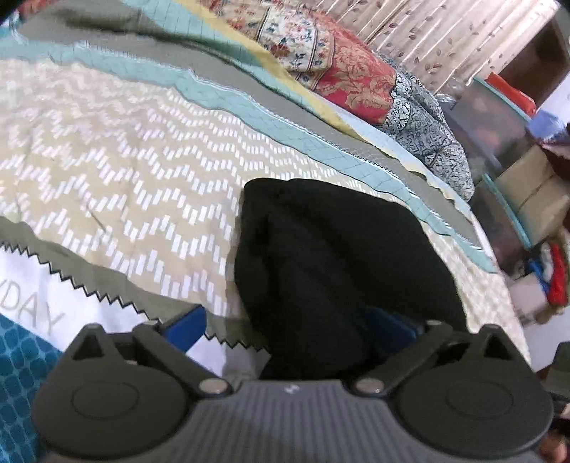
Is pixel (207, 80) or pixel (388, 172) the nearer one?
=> Pixel (207, 80)
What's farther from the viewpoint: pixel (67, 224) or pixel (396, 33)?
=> Pixel (396, 33)
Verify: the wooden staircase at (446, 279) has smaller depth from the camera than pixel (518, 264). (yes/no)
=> I can't spot any wooden staircase.
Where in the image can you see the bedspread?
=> (118, 171)
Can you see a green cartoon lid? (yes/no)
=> No
